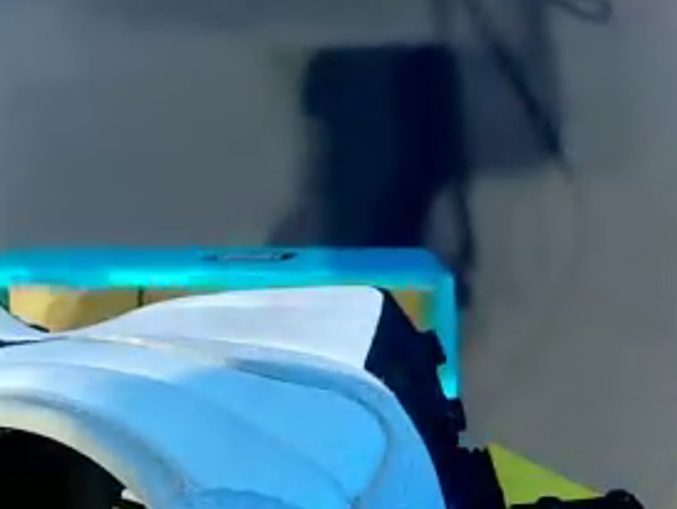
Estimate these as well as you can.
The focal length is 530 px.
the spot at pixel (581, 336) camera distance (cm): 36.0
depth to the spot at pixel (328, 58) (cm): 36.3
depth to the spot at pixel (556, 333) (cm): 36.2
